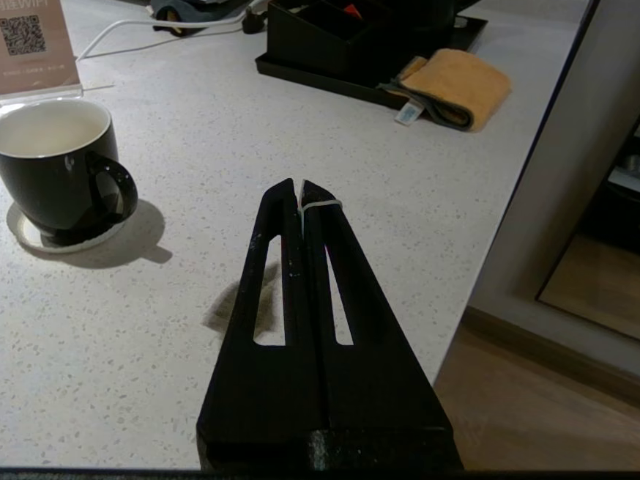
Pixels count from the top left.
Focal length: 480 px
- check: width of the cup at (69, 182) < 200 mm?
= yes
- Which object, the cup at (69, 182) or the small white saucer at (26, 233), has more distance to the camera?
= small white saucer
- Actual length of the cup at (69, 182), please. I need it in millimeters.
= 119
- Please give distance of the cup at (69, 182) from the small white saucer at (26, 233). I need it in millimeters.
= 93
